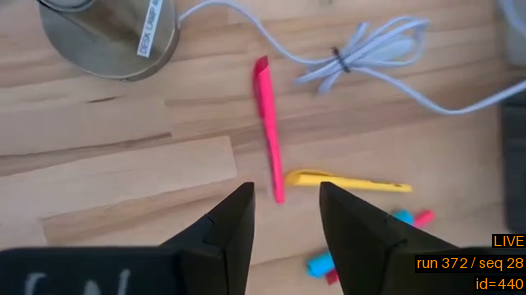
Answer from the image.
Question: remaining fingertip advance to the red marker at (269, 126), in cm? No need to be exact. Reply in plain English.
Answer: About 14 cm.

